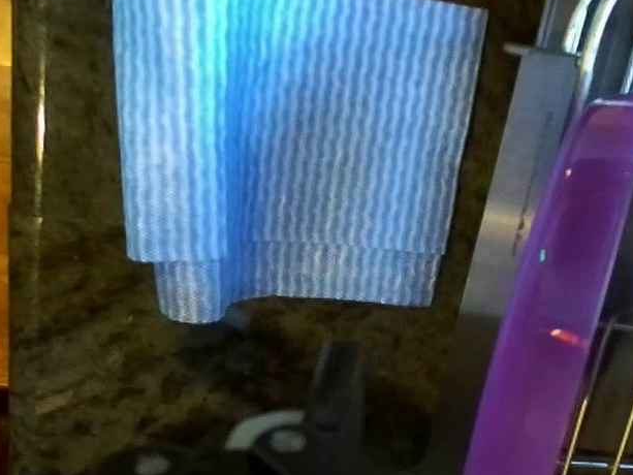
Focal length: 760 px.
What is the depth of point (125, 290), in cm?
39.6
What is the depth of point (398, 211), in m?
0.401
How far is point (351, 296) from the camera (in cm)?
41.5
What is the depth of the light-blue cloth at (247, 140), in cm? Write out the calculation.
Physical size: about 16.6 cm
Edges: (121, 140), (464, 140)
Size in the image = 464 - 121 = 343 px
Distance from the camera = focal length * physical size / size in the image = 760 * 16.6 / 343 = 36.8 cm
